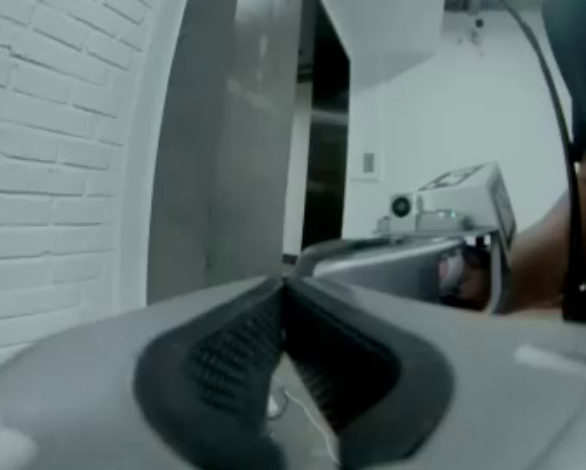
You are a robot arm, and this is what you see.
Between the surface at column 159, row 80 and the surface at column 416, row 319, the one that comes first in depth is the surface at column 416, row 319.
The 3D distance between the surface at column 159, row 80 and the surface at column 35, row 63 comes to 12 inches.
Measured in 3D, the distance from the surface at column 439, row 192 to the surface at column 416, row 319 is 5 inches.
